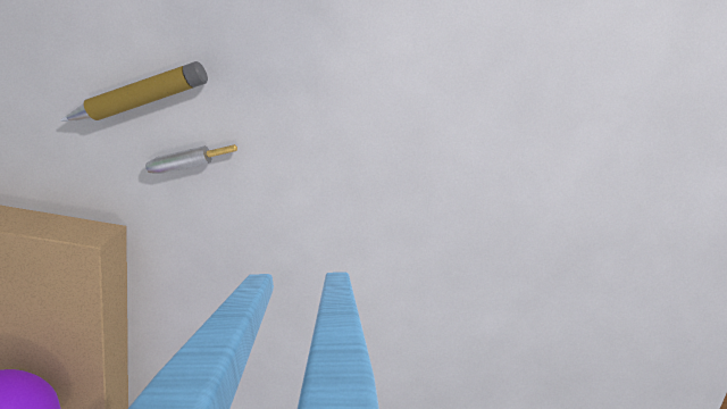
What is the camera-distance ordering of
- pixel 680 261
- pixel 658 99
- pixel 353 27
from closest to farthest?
pixel 353 27, pixel 658 99, pixel 680 261

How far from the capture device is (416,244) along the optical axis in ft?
0.88

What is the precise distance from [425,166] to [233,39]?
132 mm

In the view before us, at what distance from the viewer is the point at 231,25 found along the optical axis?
21.5 centimetres

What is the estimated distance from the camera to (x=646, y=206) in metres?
0.26

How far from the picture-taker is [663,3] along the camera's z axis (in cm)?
21.8

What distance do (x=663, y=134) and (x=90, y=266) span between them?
1.159 ft

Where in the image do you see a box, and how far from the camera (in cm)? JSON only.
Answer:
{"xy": [65, 305], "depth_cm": 24.1}

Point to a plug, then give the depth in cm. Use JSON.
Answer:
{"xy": [185, 159], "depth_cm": 23.1}

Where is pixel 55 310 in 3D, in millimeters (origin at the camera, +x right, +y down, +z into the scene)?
(-188, 65, 242)

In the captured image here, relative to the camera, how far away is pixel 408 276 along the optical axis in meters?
0.28

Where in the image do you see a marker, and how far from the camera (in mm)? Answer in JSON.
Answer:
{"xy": [140, 93], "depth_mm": 214}

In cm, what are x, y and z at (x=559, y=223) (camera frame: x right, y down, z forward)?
(13.1, 1.3, 26.6)

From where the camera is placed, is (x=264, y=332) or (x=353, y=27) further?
(x=264, y=332)

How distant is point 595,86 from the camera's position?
233 millimetres

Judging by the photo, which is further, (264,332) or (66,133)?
(264,332)

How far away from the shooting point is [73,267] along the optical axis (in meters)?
0.23

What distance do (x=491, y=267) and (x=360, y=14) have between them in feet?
0.60

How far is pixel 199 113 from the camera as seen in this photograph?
0.23 m

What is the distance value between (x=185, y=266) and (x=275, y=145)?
0.347ft
